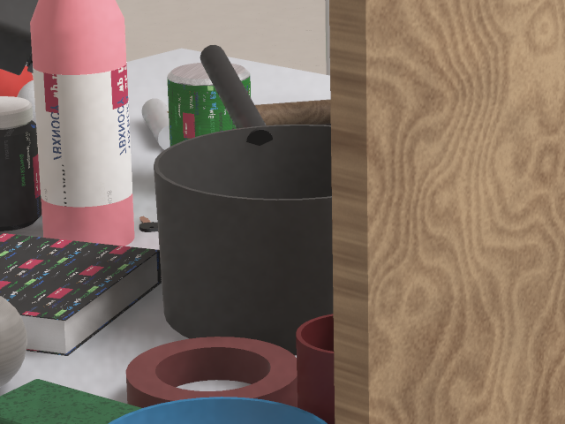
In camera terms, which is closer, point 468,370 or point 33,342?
point 468,370

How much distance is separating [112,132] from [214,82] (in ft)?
0.332

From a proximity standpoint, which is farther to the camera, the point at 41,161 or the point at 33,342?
the point at 41,161

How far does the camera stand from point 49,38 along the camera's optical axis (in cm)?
148.9

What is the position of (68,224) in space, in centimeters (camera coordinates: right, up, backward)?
(-17.5, -1.0, -153.3)

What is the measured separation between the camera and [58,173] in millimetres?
1522

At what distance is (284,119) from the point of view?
1.888m

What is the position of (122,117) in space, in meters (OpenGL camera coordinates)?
(-0.130, 0.077, -1.525)

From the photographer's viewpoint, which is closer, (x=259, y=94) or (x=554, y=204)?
(x=554, y=204)

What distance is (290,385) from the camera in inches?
47.59

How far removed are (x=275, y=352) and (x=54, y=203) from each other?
34.6 cm

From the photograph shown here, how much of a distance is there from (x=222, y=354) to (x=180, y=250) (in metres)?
0.098

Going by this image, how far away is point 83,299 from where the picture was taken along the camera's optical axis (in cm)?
135.4

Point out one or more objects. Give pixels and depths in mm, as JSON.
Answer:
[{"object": "key", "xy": [147, 225], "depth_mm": 1595}]

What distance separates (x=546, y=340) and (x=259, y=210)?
386 millimetres

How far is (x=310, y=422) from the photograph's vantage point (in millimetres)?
1116

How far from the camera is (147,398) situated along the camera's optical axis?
1196 mm

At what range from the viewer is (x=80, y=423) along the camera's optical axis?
1.142 m
